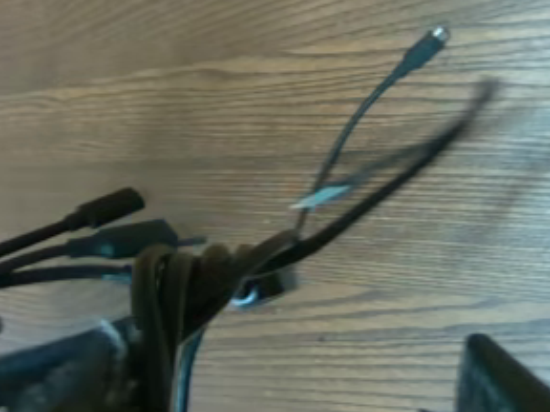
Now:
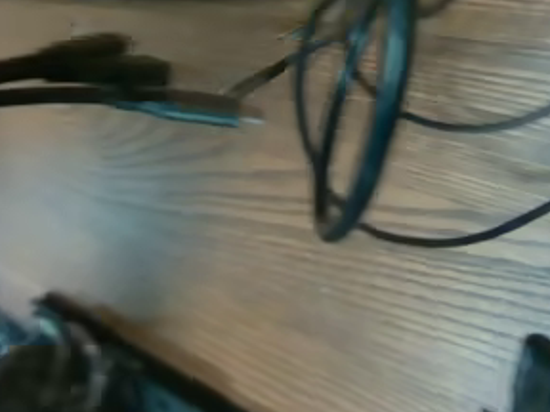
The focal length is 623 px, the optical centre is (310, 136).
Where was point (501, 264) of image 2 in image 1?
[408, 332]
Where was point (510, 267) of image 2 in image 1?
[416, 334]
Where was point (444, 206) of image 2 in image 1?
[356, 291]
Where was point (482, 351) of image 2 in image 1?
out of view
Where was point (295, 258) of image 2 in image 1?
[240, 367]
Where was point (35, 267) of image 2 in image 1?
out of view
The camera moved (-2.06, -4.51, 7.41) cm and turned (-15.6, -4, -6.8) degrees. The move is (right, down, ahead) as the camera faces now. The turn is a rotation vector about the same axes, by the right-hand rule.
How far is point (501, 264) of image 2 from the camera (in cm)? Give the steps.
In image 1: (408, 332)
Lens distortion: small
Corrected for the turn = (408, 332) rotated by (15.6, 4, 6.8) degrees = (434, 170)
Parallax in y = 170 − 264 = -94 px
Pixels from centre = 170 − 136 = 34 px
Depth = (focal length × move down − pixels from centre × move ahead) ÷ parallax = (623 × (-4.51) − 34 × 7.41) ÷ (-94) = (-2809.73 − 251.94) ÷ (-94) = -3061.67 ÷ (-94) = 32.6 cm
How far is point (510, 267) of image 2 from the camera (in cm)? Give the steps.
In image 1: (416, 334)
Lens distortion: small
Corrected for the turn = (416, 334) rotated by (15.6, 4, 6.8) degrees = (442, 173)
Parallax in y = 173 − 267 = -94 px
Pixels from centre = 173 − 136 = 37 px
Depth = (focal length × move down − pixels from centre × move ahead) ÷ parallax = (623 × (-4.51) − 37 × 7.41) ÷ (-94) = (-2809.73 − 274.17) ÷ (-94) = -3083.9 ÷ (-94) = 32.8 cm
